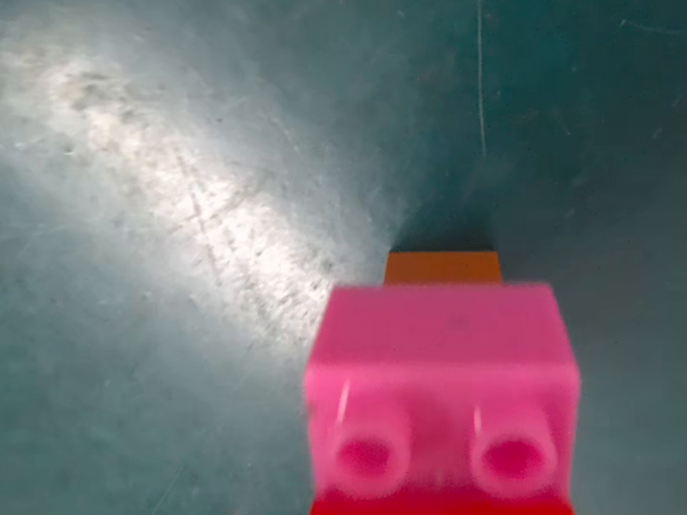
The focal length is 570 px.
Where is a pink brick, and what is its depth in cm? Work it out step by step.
Location: (455, 403)
Edges: (305, 392), (578, 392)
Apparent span = 578 − 305 = 273 px
True span ≈ 3.2 cm
Depth = focal length × true span ÷ apparent span = 570 × 3.2 ÷ 273 = 6.7 cm
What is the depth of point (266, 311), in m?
0.179
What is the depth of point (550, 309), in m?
0.076
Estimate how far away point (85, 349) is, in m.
0.187
